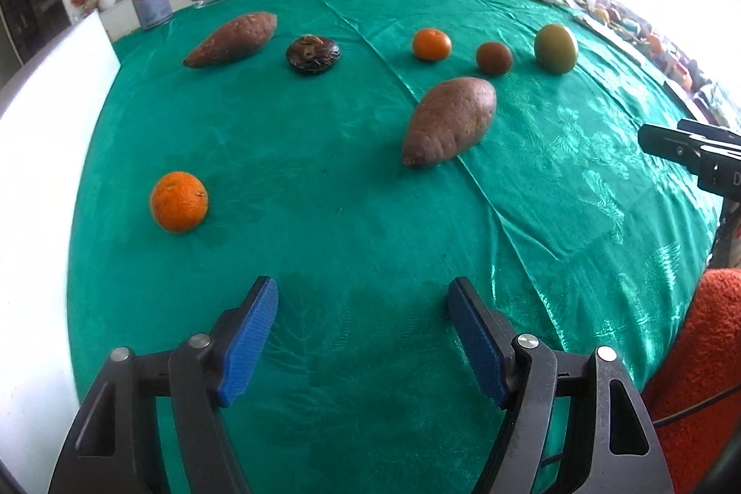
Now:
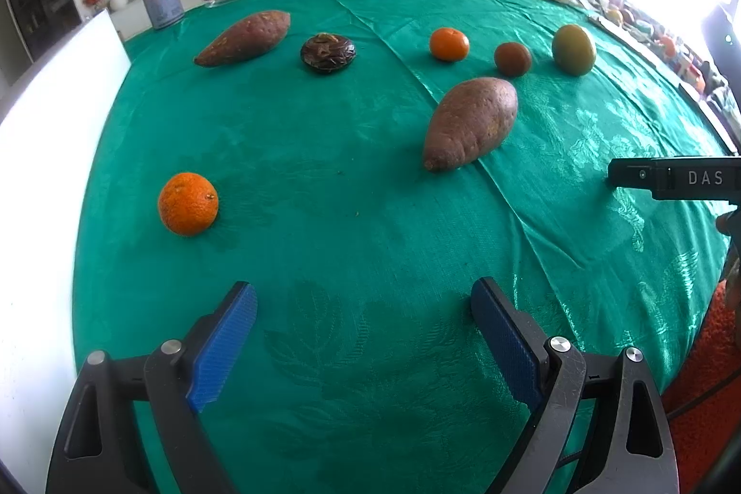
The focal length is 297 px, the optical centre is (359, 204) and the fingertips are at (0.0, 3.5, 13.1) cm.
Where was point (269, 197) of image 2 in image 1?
[256, 194]
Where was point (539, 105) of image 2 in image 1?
[520, 103]
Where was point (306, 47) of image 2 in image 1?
[292, 49]
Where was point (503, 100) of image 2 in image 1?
[481, 99]
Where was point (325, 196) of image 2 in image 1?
[309, 192]
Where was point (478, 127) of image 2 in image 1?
[455, 125]
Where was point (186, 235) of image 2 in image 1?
[177, 231]
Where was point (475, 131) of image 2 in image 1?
[452, 129]
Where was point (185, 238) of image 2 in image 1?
[176, 234]
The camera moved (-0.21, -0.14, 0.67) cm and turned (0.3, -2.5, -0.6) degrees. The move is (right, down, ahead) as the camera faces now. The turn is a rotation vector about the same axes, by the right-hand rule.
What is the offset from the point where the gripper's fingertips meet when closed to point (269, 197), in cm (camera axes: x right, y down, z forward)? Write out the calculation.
Match in image 1: (256, 194)
Lens distortion: small
Corrected for the turn = (256, 194) rotated by (-0.3, 2.5, 0.6) degrees = (270, 195)
Shift in y = 195 - 197 = -2 px, too small to triangulate
Estimated depth ≈ 14.7 cm
Right of the camera ≈ -4.6 cm
Down from the camera ≈ -0.4 cm
Offset = (right, down, depth) - fingertips = (-4.6, -0.4, 14.7) - (0.0, 3.5, 13.1) = (-4.6, -3.9, 1.6) cm
Between the fingers? no
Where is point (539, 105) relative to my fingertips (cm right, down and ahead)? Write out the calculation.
Match in image 1: (520, 103)
Lens distortion: too large to triangulate
Estimated depth ≈ 18.4 cm
Right of the camera ≈ 13.6 cm
Down from the camera ≈ -7.5 cm
Offset = (right, down, depth) - fingertips = (13.6, -7.5, 18.4) - (0.0, 3.5, 13.1) = (13.6, -11.0, 5.3) cm
Between the fingers? no
